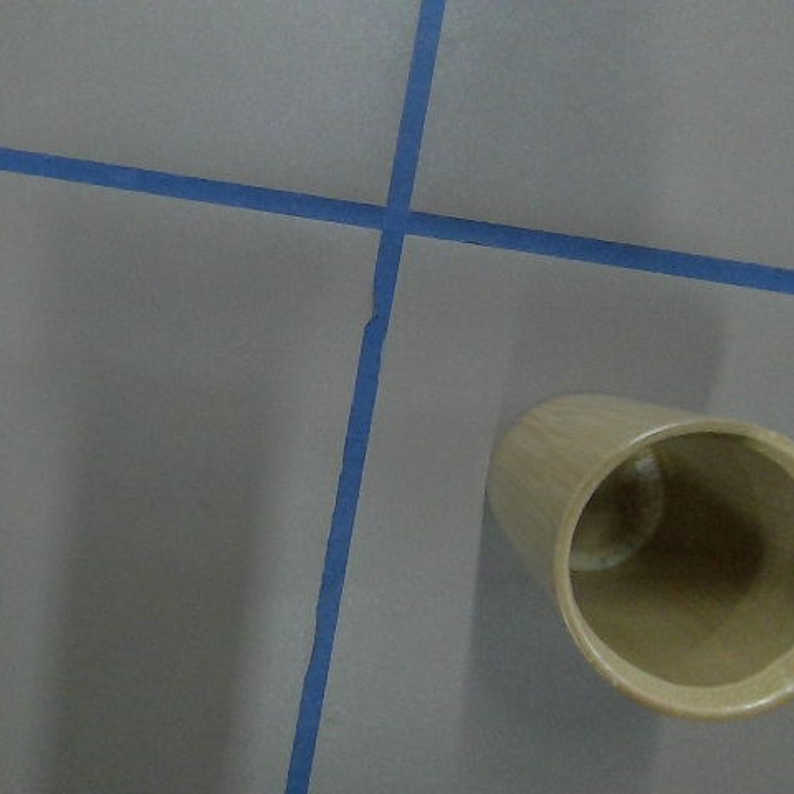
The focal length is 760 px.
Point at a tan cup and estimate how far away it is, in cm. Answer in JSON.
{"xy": [685, 536], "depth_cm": 30.6}
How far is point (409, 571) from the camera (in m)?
0.341
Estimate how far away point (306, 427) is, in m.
0.339
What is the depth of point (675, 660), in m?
0.238
